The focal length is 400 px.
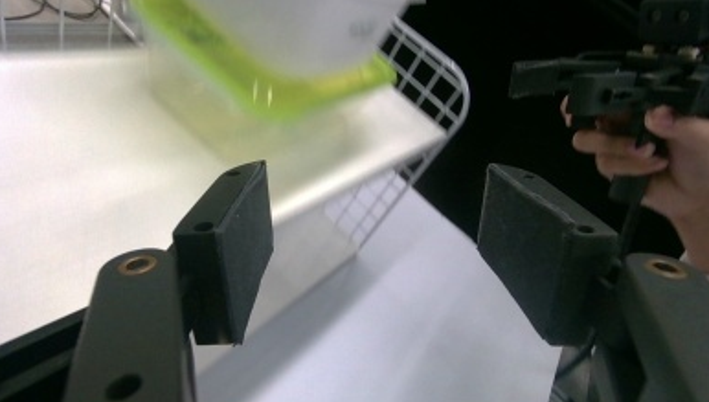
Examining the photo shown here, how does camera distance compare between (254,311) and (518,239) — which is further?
(254,311)

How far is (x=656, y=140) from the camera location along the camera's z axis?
307 millimetres

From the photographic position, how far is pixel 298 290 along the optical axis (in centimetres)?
41.8

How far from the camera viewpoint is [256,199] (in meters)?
0.094

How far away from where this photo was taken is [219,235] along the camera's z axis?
72 mm

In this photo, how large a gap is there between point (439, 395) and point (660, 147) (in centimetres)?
31.5

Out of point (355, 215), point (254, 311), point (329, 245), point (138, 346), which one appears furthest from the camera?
point (355, 215)

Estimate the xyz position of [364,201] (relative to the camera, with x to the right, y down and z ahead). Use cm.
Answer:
(1.5, 0.0, 59.7)

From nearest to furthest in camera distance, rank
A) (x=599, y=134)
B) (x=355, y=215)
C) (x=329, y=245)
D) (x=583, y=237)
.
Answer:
(x=583, y=237) < (x=599, y=134) < (x=329, y=245) < (x=355, y=215)

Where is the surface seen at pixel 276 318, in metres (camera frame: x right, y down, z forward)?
(-0.077, 0.116, 0.391)

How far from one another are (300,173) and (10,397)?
208 mm

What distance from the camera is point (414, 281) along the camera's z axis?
1.752 feet

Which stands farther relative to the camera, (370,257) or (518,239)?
(370,257)

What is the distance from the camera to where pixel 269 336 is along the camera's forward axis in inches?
15.09

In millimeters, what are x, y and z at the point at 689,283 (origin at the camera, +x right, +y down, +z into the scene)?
(56, 14, 66)

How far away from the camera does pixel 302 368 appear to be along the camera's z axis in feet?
1.240

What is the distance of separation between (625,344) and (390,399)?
14.79 inches

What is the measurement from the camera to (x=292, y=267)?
43.6 cm

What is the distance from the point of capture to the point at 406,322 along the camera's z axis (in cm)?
47.9

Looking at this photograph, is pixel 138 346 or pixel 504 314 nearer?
pixel 138 346

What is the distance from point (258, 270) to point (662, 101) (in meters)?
0.281

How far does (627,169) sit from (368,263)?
0.980 ft

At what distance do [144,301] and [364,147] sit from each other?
256 millimetres
